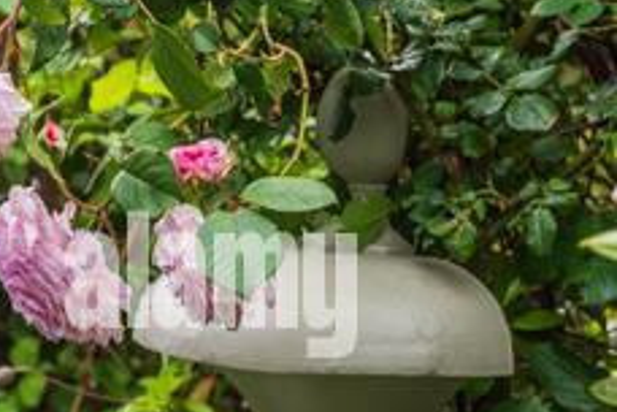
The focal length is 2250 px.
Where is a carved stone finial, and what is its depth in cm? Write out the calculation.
Pixel: (363, 134)
Opposite edges: (345, 69), (380, 188)
Size in the image = √((380 - 345)² + (188 - 69)²) = 124 px
Real size ≈ 9.2 cm
Distance from the camera = focal length · real size / size in the image = 2250 · 9.2 / 124 = 166.9 cm
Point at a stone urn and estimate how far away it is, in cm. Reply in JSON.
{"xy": [347, 378], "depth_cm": 163.0}
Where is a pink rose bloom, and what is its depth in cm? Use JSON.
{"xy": [55, 272], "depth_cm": 148.8}
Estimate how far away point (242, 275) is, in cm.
141.9
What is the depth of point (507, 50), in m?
1.694
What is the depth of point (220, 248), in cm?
143.1
